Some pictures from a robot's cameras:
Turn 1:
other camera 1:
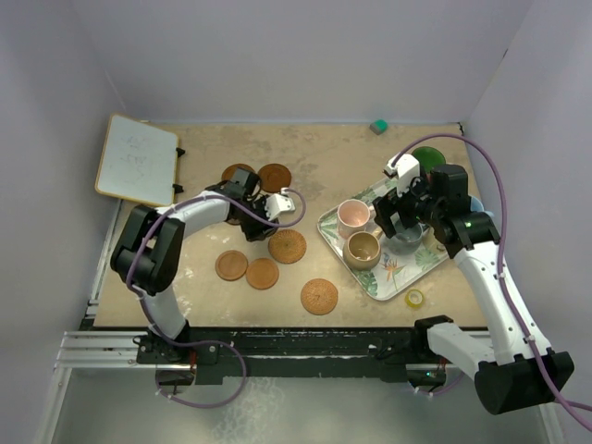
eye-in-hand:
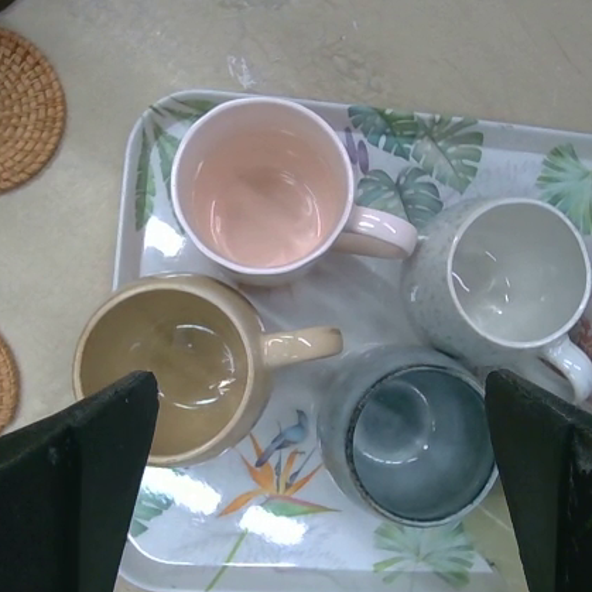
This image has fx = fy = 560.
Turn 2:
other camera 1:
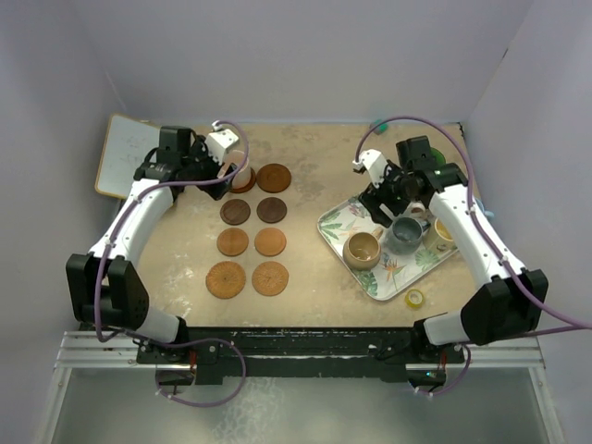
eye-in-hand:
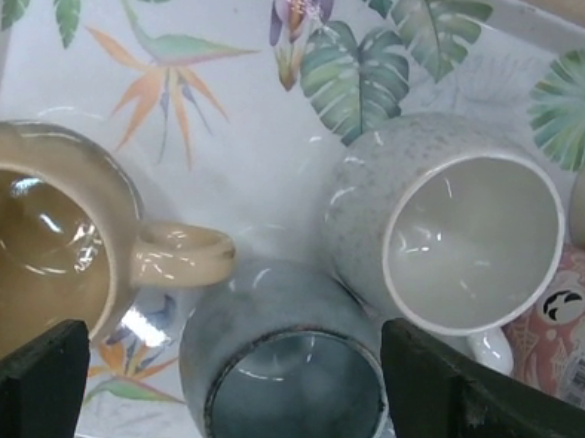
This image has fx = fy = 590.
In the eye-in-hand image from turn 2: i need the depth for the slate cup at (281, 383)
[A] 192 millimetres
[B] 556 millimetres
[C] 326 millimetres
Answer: [C]
